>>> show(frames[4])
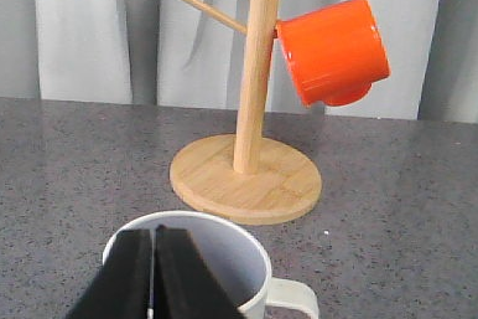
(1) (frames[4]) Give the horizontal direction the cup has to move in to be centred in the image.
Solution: left
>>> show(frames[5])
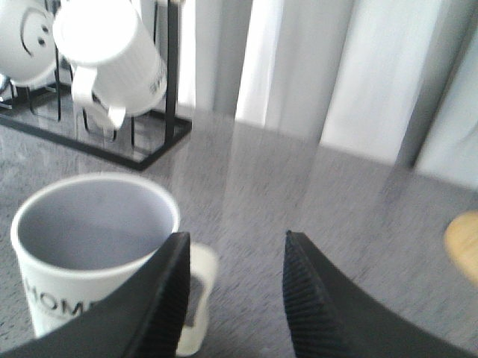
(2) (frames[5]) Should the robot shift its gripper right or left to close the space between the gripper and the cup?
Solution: left
